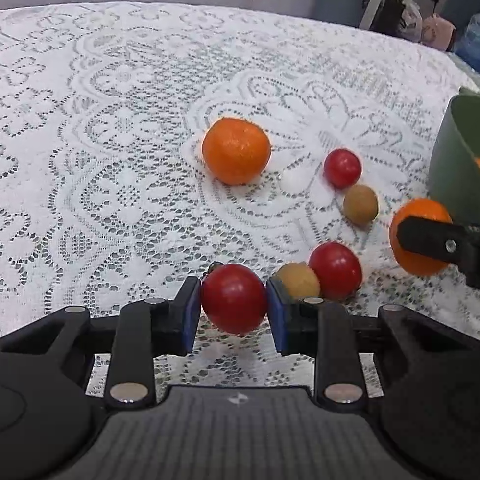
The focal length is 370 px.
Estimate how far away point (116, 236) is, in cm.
21.3
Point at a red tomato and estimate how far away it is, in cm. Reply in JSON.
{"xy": [234, 299], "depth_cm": 13.4}
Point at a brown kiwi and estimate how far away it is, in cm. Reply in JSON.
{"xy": [298, 279], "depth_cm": 19.5}
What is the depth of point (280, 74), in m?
0.380
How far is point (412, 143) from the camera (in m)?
0.355
